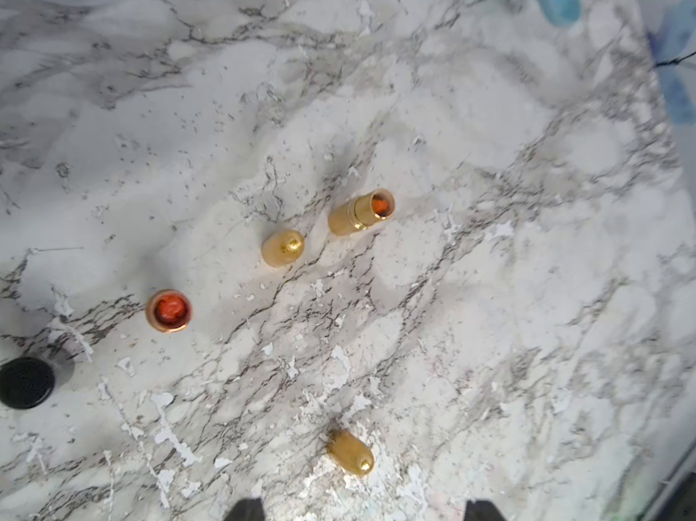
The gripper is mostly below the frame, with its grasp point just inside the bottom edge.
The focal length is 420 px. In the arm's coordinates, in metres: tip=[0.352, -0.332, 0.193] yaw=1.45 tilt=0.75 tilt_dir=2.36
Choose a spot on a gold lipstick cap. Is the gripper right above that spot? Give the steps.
Gold lipstick cap: pixel (370, 209)
Going straight down, the gripper lands at: (217, 403)
Gap right in the image ≈ 0.065 m
Gap up in the image ≈ 0.102 m
Image right, in the arm's axes = (cos(yaw), sin(yaw)) = (cos(1.45), sin(1.45)) = (0.121, 0.993)
Image up, in the arm's axes = (-sin(yaw), cos(yaw)) = (-0.993, 0.121)
Move = gap right × image right + gap up × image up = 0.065 × (0.121, 0.993) + 0.102 × (-0.993, 0.121) = (-0.093, 0.077) m
Goal = tip + move = (0.352, -0.332) + (-0.093, 0.077) = (0.259, -0.255) m
Length of the move = √((-0.093)² + 0.077²) = 0.121 m
Lined up (within 0.02 m)? 0.121 ≥ 0.02, so no
